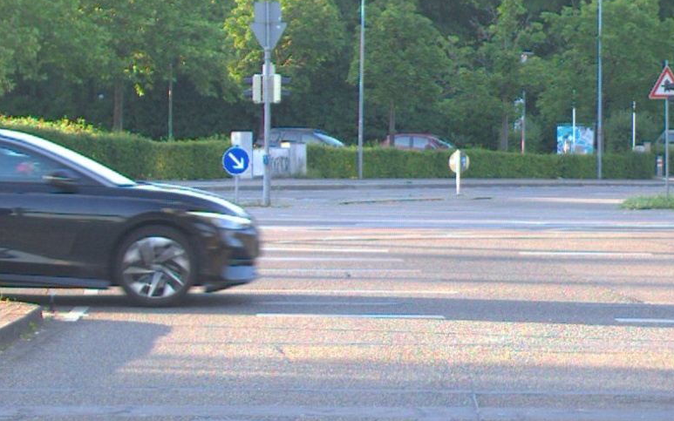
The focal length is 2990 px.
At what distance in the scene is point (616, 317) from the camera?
25.4 meters

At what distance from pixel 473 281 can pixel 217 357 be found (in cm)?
912

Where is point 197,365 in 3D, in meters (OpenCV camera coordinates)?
(-0.93, 1.03, 20.01)

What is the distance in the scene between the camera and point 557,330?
78.9 feet

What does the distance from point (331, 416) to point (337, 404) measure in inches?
31.7

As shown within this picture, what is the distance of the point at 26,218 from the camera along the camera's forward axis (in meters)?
25.9

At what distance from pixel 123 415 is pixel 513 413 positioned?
2278 millimetres

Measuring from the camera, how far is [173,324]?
2418 cm

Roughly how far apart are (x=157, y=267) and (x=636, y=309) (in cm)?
428

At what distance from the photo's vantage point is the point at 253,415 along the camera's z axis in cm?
1677

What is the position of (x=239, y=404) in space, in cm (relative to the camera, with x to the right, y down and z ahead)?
(-57, 112, 1741)

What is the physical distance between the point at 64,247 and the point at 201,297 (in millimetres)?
1706

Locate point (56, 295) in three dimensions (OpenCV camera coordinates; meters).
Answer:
(-2.52, 0.75, 26.99)

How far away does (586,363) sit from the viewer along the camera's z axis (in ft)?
69.2

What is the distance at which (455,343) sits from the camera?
2274 centimetres

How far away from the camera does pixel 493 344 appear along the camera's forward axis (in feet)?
74.6

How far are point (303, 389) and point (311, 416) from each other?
1962mm

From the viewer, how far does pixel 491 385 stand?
62.8 ft
